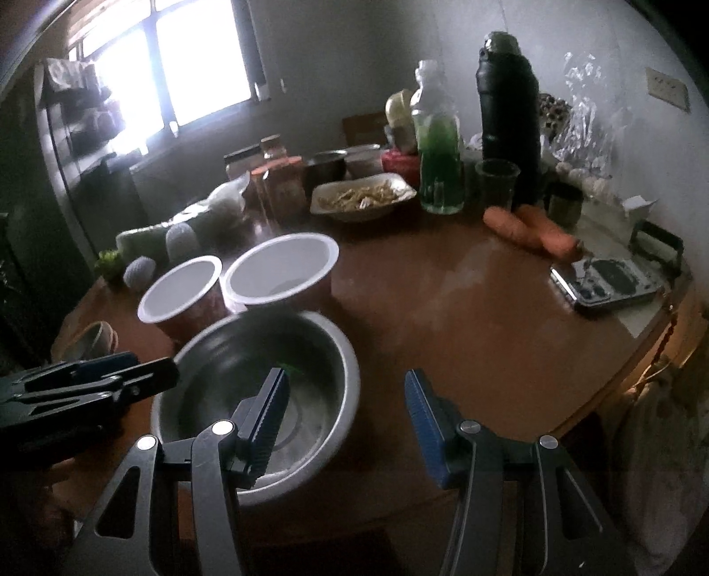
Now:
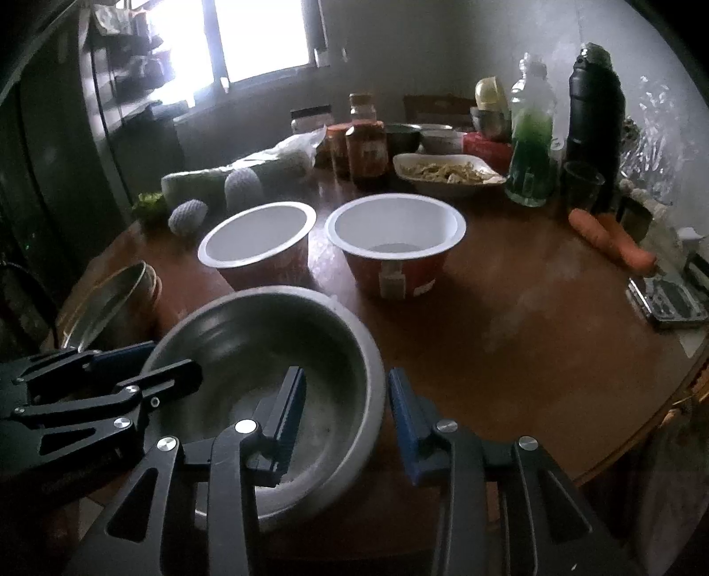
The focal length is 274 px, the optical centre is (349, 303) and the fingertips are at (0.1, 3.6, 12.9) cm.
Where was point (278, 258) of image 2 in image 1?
[191, 310]
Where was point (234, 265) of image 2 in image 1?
[159, 320]
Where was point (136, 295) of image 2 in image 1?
[97, 350]
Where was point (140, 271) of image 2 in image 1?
[98, 330]
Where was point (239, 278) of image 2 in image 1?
[171, 328]
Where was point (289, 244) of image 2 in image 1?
[198, 297]
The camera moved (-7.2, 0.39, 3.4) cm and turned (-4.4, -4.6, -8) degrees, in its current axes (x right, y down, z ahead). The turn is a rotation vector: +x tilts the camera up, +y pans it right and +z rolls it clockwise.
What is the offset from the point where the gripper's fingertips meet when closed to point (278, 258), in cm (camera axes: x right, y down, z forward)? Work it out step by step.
Same point in image 1: (191, 310)
Lens distortion: too large to triangulate
Depth ≈ 19.7 cm
Right of the camera ≈ -5.3 cm
Down from the camera ≈ -3.3 cm
Offset = (right, down, depth) − fingertips = (-5.3, -3.3, 19.7) − (0.1, 3.6, 12.9) = (-5.4, -6.9, 6.8) cm
Between the fingers? no
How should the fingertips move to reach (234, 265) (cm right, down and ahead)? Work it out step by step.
Same point in image 1: (159, 320)
Lens distortion: too large to triangulate
Depth ≈ 18.4 cm
Right of the camera ≈ -8.3 cm
Down from the camera ≈ -2.7 cm
Offset = (right, down, depth) − fingertips = (-8.3, -2.7, 18.4) − (0.1, 3.6, 12.9) = (-8.4, -6.3, 5.5) cm
Between the fingers? no
